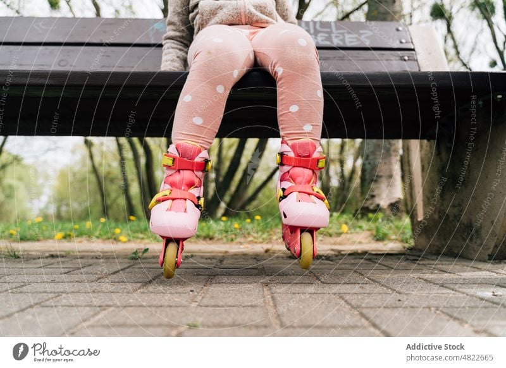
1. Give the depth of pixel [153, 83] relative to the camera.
about 4.0 feet
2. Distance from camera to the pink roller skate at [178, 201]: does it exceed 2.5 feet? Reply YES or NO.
YES
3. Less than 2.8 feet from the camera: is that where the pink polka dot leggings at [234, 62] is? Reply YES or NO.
NO
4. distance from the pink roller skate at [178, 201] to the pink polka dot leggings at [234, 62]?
about 1.1 feet
